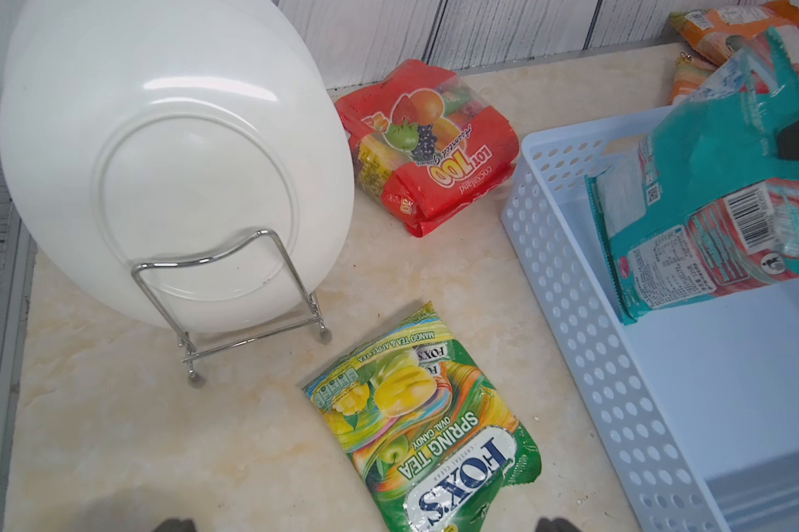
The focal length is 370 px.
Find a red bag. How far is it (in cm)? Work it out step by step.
Position in the image: (434, 145)
Opposite edges: (383, 81), (468, 204)
Size in pixels = sqrt((468 - 383)^2 + (204 - 81)^2) = 150 px
Physical size: about 14.8 cm
Depth = focal length * physical size / size in pixels = 370 * 14.8 / 150 = 36.5 cm
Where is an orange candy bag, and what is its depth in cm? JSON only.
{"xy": [718, 31], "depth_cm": 44.5}
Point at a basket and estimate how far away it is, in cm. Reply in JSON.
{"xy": [725, 389], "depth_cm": 31.0}
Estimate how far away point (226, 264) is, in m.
0.237
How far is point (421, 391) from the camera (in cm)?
29.0
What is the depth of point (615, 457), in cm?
27.8
